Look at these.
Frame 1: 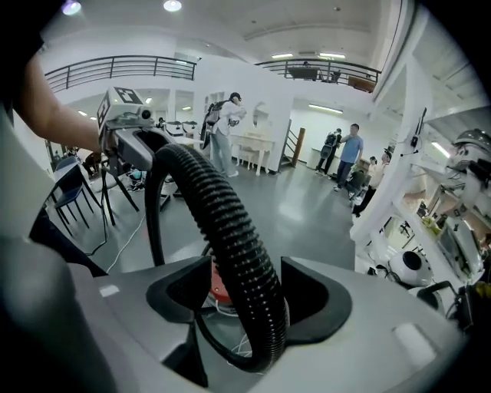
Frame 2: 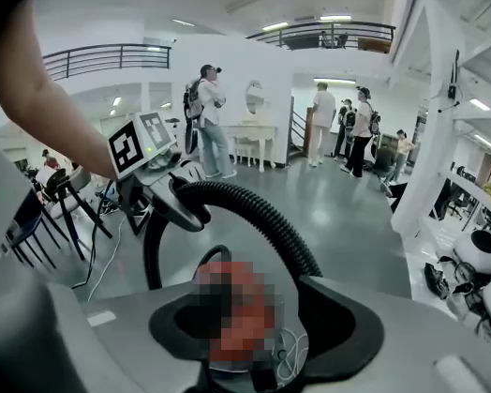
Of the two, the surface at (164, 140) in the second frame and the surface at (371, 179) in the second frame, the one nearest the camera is the surface at (164, 140) in the second frame.
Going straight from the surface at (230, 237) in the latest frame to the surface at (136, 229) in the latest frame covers 89 cm.
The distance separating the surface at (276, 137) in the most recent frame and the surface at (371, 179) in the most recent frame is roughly 208 cm.
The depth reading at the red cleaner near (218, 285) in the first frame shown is 36 cm.
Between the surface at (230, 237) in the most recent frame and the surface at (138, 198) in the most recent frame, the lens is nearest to the surface at (138, 198) in the most recent frame.
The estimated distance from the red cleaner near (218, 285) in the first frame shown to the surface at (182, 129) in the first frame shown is 442 cm.
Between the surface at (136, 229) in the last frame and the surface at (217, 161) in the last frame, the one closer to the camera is the surface at (136, 229) in the last frame.
